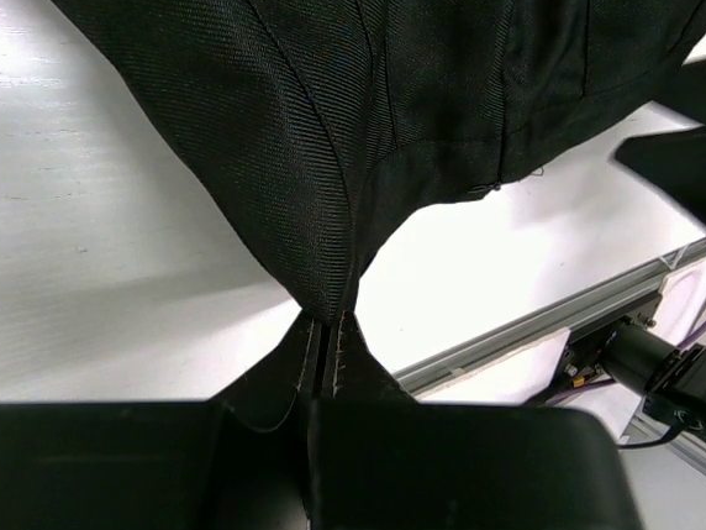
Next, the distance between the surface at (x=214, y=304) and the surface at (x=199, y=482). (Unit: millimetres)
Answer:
185
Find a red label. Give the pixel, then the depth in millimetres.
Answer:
no red label in this image
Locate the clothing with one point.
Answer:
(x=395, y=89)
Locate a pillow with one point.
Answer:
not found
